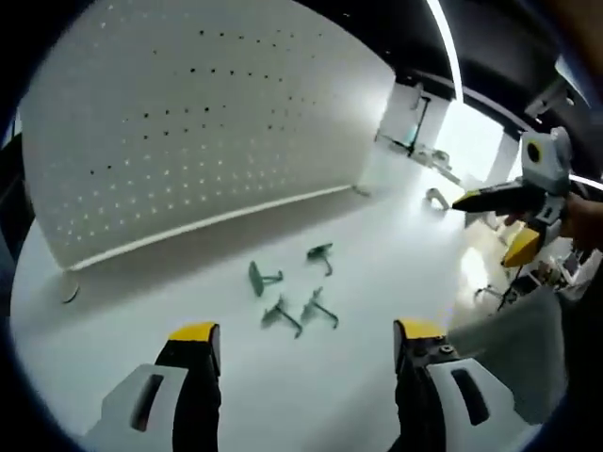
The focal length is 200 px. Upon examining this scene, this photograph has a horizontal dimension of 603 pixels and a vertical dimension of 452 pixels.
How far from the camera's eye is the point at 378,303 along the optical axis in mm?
247

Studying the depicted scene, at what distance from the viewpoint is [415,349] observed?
0.070 meters

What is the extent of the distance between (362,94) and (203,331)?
1.575 ft

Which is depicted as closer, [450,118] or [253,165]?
[253,165]

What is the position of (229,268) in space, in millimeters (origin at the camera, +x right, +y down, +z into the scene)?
(-96, 49, 241)

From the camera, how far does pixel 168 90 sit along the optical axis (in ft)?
0.464

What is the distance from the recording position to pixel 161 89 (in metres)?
0.135

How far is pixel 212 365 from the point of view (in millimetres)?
68

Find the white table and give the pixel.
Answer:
(113,358)

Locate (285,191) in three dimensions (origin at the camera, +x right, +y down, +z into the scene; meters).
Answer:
(-0.036, -0.076, 0.386)

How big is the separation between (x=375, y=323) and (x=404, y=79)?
5.723m

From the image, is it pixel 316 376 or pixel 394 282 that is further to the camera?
pixel 394 282

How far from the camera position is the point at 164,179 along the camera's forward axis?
205 mm

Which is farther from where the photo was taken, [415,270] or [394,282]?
[415,270]

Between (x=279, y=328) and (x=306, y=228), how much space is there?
19.1 cm

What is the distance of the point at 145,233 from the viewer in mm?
219

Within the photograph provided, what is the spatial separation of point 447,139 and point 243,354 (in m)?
5.387

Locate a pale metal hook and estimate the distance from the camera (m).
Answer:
(438, 195), 0.684 m

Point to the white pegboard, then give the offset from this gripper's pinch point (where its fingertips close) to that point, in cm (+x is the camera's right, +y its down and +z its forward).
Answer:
[199, 123], offset (-12.7, -18.2, 7.2)

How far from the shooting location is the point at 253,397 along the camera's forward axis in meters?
0.126
